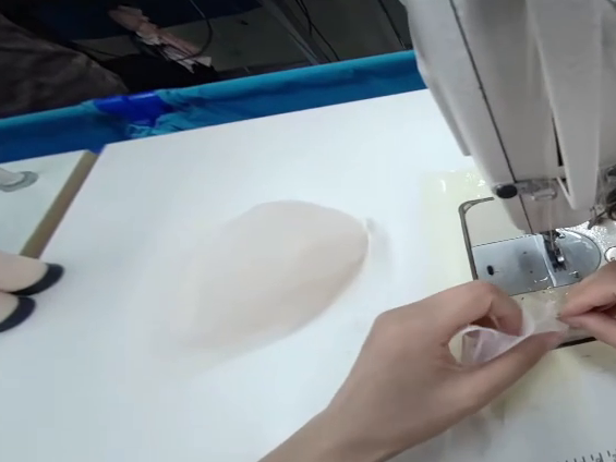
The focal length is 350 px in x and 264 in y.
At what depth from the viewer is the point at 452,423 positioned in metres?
0.144

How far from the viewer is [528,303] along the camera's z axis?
0.712 feet

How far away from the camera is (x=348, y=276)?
1.018ft

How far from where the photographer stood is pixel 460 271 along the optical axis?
269mm

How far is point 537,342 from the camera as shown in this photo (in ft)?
0.479

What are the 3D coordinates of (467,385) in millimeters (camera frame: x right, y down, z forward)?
(54, 89, 144)

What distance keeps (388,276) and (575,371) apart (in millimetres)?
174

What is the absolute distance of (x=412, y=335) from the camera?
6.12 inches

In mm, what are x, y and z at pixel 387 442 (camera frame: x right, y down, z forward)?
(22, 121, 156)

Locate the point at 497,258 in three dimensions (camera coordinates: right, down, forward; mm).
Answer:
(119, 24, 254)

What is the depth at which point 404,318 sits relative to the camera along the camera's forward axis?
163mm

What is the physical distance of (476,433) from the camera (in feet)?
0.613

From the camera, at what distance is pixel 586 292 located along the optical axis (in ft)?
0.422
